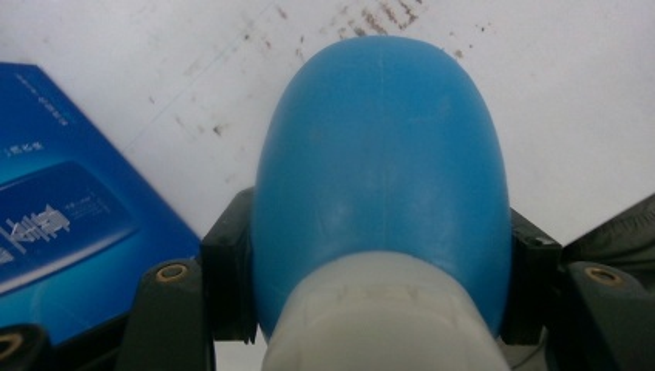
Based on this photo, what's the distance between the surface at (57, 50) and the surface at (575, 93)?
40.1cm.
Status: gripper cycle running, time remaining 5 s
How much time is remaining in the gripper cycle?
5 s
Please estimate how far the surface at (221, 269) lies from the blue bottle @ (382, 172).
4.2cm.
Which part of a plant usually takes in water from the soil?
The roots
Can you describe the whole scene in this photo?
A rounded blue bottle with a whitish cap sits between two black gripper fingers. To the left is a blue printed package, and dark material shows at the right edge. Behind them is a white surface with brown marks.
Distance of the blue bottle @ (382, 172) from camera < 10cm?
Yep.
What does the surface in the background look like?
It is a white, scuffed surface with some brown marks on it.
How far does the camera sit from the surface at (189, 118)?
27.3cm.
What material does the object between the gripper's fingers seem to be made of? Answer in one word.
Plastic
